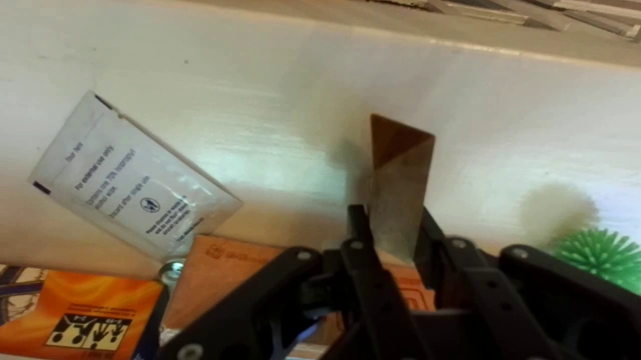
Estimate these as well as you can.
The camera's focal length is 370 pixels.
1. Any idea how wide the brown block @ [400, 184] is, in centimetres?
2.2 centimetres.
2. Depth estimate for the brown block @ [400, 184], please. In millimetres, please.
134 millimetres.
